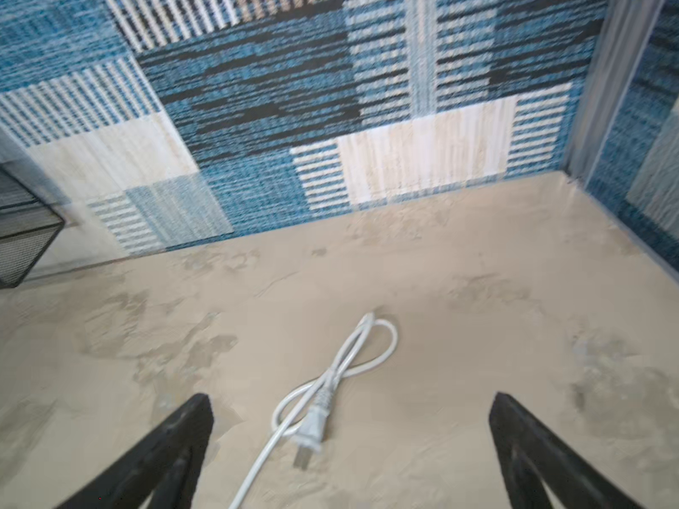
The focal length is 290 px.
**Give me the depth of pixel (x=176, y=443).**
About 79 millimeters.

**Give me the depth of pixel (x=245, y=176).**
About 448 millimeters.

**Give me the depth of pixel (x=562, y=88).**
About 371 millimeters.

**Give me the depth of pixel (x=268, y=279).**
About 402 millimeters.

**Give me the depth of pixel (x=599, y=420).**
About 218 millimeters.

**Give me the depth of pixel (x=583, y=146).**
About 396 millimeters.

